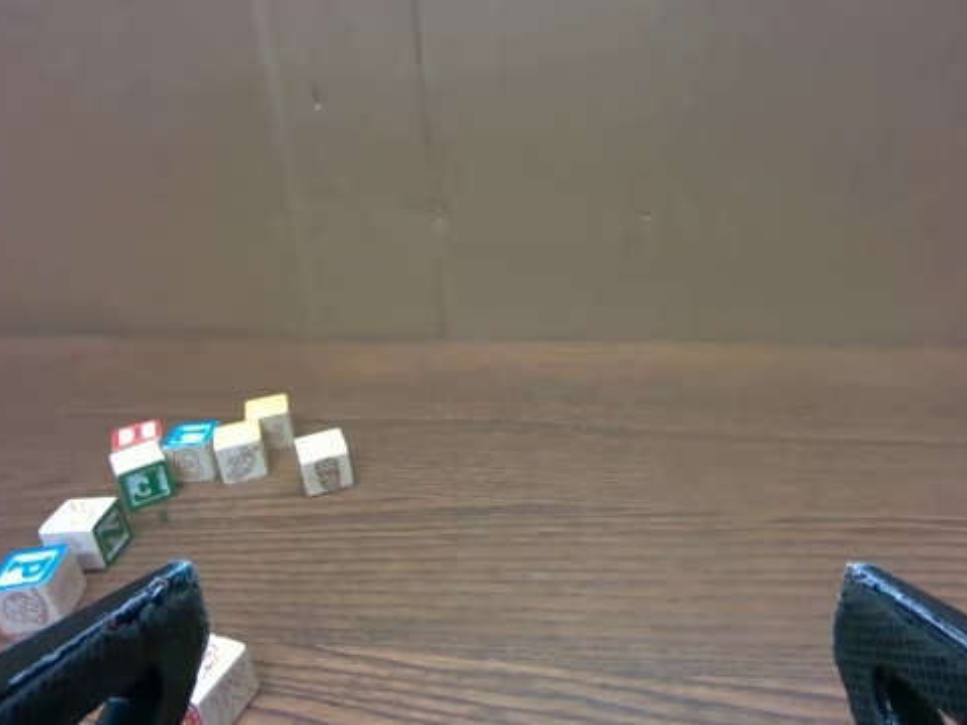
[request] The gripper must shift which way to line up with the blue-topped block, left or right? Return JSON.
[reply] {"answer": "left"}
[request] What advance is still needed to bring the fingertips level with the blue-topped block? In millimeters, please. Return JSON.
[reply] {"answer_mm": 176}
